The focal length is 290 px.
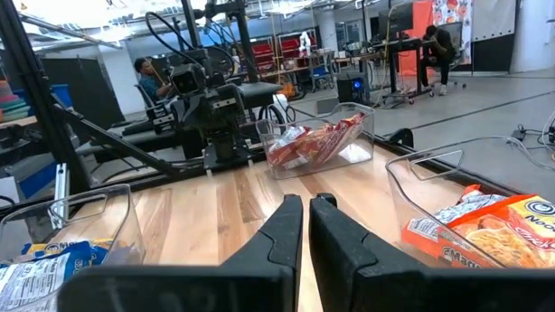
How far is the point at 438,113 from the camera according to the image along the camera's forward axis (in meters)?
3.812

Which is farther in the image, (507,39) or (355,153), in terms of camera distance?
(507,39)

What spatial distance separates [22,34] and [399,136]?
2.727 ft

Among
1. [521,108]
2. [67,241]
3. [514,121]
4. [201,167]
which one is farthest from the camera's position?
[521,108]

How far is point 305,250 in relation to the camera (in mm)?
396

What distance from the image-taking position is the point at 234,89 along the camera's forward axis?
1.848 feet

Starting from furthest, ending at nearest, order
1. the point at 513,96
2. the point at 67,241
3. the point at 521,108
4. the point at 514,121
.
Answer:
the point at 513,96 > the point at 521,108 > the point at 514,121 > the point at 67,241

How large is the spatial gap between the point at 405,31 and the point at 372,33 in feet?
1.817

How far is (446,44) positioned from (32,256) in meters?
5.594

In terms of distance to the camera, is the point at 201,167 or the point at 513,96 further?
the point at 513,96

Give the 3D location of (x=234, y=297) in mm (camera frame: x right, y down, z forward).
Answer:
(-5, 17, 36)

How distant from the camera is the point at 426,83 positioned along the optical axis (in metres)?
5.016

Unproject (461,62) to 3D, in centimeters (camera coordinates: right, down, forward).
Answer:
(320.5, -162.3, 511.2)

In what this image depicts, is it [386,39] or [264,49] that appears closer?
[386,39]

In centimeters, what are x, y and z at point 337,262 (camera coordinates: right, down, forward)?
(1.5, 2.6, 7.2)

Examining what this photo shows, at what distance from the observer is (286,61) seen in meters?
5.318

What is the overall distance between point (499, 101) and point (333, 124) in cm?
430.7

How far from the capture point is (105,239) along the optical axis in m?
0.536

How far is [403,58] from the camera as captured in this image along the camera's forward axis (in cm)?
504.8

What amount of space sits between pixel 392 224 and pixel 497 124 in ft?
11.418

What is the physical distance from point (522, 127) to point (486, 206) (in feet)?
11.201

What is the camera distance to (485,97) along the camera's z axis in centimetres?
415.4

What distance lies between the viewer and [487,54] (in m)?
4.989
